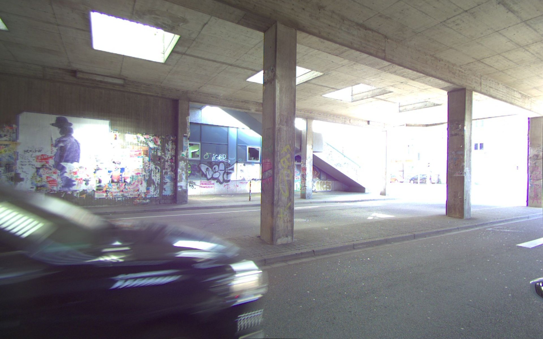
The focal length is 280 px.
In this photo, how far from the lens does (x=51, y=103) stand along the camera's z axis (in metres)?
10.0

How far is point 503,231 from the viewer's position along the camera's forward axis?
7.17 m

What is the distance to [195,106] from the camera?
638 inches

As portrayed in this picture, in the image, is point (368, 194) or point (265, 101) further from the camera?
point (368, 194)

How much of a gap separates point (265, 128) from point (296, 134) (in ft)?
36.5

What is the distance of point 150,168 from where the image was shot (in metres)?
11.8

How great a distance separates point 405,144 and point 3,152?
5592 centimetres

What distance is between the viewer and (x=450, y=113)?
362 inches

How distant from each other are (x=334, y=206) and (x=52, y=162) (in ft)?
36.0

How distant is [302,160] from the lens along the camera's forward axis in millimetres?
16094

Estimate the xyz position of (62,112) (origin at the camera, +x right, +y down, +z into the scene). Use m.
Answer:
(-7.79, -2.10, 10.26)

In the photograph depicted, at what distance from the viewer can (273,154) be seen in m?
5.21

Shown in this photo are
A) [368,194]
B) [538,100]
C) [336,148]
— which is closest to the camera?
[538,100]

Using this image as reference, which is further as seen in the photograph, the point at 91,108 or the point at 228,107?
the point at 228,107

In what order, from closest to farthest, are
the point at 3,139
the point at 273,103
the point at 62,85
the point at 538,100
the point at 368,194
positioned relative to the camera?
the point at 273,103
the point at 3,139
the point at 62,85
the point at 538,100
the point at 368,194

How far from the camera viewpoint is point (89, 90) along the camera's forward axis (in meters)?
10.7

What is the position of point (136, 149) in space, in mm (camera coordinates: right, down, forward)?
(-5680, -874, 11533)

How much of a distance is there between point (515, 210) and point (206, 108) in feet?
50.4

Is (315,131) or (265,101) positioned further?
(315,131)

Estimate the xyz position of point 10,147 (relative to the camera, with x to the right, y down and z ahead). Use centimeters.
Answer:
(-898, -78, 949)

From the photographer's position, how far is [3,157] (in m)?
9.42

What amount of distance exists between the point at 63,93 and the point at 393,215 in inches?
483

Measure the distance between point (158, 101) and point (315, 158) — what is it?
432 inches
